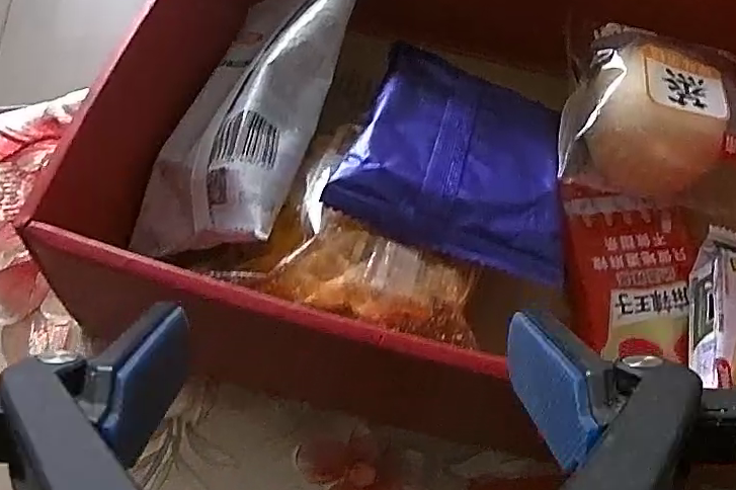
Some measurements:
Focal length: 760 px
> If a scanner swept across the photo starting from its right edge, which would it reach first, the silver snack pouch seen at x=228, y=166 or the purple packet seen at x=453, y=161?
the purple packet
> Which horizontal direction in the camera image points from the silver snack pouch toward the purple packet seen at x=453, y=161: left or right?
right
